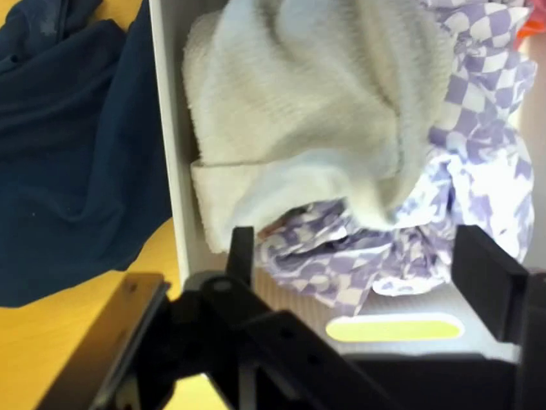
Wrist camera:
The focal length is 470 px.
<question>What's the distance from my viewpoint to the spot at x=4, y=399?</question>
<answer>49.2 centimetres, roughly.</answer>
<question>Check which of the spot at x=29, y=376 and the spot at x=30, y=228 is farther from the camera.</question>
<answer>That would be the spot at x=29, y=376.</answer>
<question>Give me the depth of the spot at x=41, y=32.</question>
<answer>It's about 38.0 centimetres away.</answer>
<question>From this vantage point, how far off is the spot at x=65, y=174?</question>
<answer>The camera is 38.9 centimetres from the spot at x=65, y=174.</answer>
